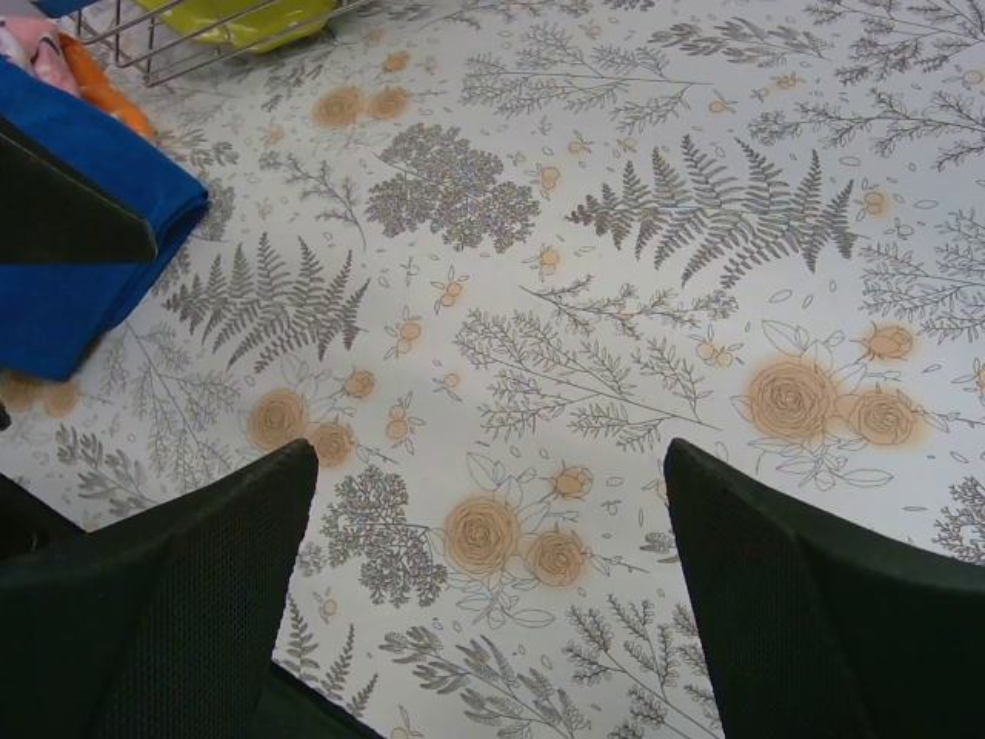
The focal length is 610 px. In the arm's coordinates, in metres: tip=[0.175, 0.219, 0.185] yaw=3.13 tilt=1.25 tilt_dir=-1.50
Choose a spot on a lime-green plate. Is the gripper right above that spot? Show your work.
Lime-green plate: at (262, 23)
Going straight down, the gripper lands at: (579, 534)
Error right in the image ≈ -0.212 m
Error up in the image ≈ 0.374 m
Image right, in the arm's axes = (cos(yaw), sin(yaw)) = (cos(3.13), sin(3.13)) = (-1.000, 0.012)
Image up, in the arm's axes = (-sin(yaw), cos(yaw)) = (-0.012, -1.000)
Move = error right × image right + error up × image up = -0.212 × (-1.000, 0.012) + 0.374 × (-0.012, -1.000) = (0.208, -0.377) m
Target = tip + move = (0.175, 0.219) + (0.208, -0.377) = (0.383, -0.158) m
Length of the move = √(0.208² + (-0.377)²) = 0.431 m
Lined up (within 0.02 m)? 0.431 ≥ 0.02, so no
